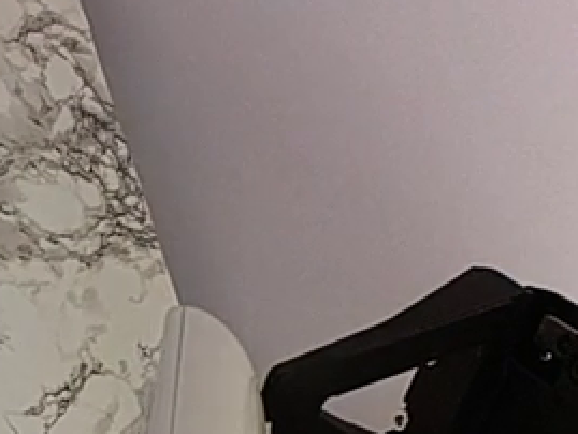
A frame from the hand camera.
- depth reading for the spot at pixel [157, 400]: 11.5 centimeters
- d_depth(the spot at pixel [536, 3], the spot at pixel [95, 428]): 11.0 centimeters
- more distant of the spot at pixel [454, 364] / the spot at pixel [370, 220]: The spot at pixel [370, 220]
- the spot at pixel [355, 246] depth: 67.3 centimeters
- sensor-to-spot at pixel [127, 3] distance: 69.3 centimeters
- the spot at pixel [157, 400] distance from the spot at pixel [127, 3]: 64.2 centimeters
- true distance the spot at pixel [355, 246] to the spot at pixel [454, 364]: 49.3 centimeters
